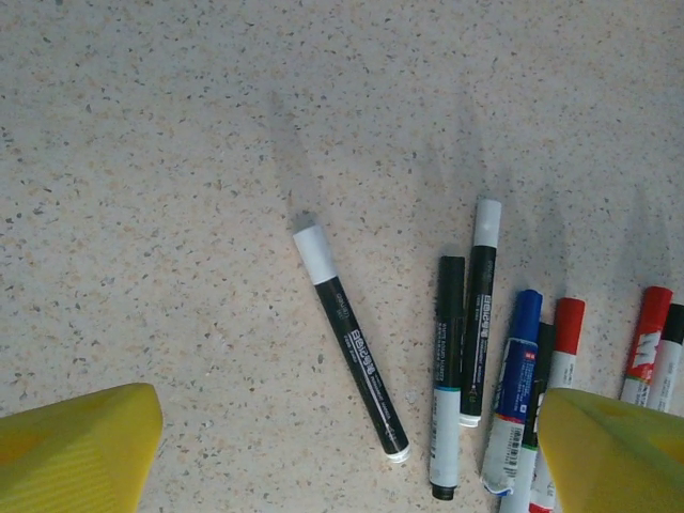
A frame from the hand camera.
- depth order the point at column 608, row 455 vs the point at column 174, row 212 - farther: The point at column 174, row 212.
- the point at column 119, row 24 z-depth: 0.22 metres.
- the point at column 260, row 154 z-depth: 0.24 metres.
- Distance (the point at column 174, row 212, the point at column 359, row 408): 0.15 metres.
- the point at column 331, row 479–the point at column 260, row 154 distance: 0.19 metres.
